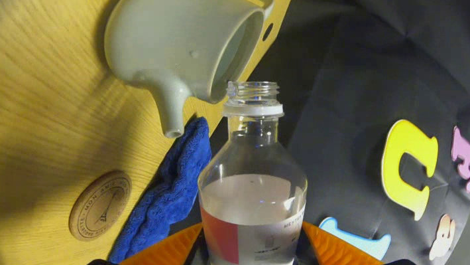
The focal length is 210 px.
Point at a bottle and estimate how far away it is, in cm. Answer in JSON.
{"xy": [253, 182], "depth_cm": 9.2}
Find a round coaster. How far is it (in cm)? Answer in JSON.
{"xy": [100, 204], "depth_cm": 13.6}
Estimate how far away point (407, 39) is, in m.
0.691
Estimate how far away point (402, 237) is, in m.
0.485
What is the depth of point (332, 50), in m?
0.657
